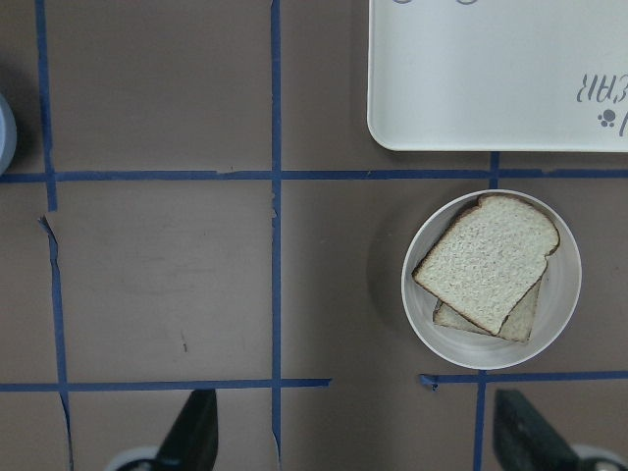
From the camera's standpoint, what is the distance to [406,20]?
1.531 ft

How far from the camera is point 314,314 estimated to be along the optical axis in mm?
508

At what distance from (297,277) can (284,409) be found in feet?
0.514

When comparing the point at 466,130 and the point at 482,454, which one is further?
the point at 482,454

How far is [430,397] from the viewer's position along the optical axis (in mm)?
526

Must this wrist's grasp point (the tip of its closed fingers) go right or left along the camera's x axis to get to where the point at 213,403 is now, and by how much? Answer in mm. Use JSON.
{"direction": "left", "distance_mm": 44}

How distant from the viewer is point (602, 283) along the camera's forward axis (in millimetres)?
515

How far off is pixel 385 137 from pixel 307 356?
10.11 inches

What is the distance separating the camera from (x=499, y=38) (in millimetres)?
472

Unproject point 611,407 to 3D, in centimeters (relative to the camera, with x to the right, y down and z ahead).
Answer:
(34.8, 20.6, 53.6)

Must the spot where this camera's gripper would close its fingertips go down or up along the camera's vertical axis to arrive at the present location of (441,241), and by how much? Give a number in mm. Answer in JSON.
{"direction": "up", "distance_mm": 51}

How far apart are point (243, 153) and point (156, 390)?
0.933ft

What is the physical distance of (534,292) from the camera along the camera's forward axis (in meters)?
0.506

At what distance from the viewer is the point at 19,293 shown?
49.4 cm

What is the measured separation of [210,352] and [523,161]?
404 millimetres

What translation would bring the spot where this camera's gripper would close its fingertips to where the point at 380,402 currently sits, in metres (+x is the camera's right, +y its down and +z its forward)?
(0.060, 0.136, 0.364)

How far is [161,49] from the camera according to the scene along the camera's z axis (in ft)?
1.525

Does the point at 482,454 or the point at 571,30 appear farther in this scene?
the point at 482,454

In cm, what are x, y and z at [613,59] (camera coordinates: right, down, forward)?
(31.3, -18.6, 47.8)

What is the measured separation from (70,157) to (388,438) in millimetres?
472

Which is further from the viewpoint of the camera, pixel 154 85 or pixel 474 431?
pixel 474 431

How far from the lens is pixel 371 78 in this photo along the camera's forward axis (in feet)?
1.549

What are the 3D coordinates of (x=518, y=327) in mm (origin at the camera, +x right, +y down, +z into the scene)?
(221, 102, 501)

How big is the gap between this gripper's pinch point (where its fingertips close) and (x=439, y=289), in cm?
34.7

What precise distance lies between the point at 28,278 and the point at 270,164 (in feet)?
0.954
